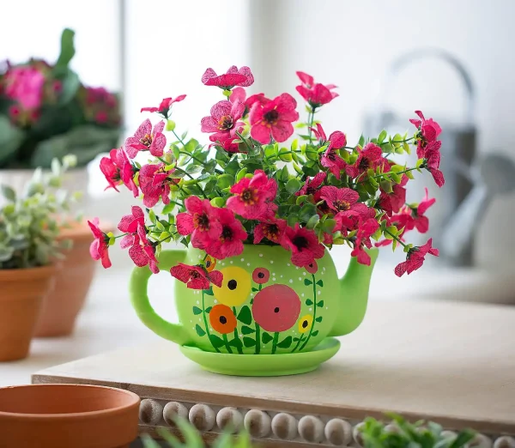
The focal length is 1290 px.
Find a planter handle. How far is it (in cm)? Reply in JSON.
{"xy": [145, 303], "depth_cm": 114.9}
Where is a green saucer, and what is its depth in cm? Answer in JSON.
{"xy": [263, 361], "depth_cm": 110.8}
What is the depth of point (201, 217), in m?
1.03
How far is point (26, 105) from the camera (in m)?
1.69
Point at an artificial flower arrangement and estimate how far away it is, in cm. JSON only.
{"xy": [267, 182], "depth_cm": 103.1}
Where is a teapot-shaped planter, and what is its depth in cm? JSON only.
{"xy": [260, 310], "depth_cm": 109.6}
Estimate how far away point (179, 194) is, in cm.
109.9
